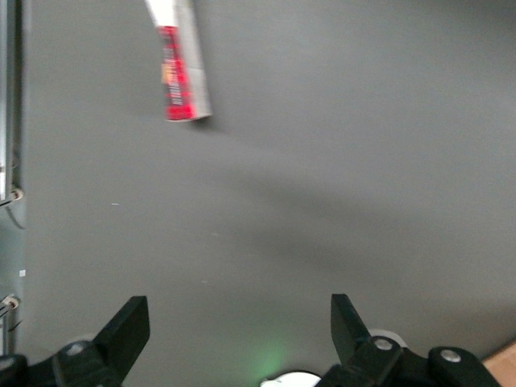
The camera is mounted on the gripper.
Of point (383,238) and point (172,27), point (172,27) is higher.
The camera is 54.9 centimeters above the work surface.
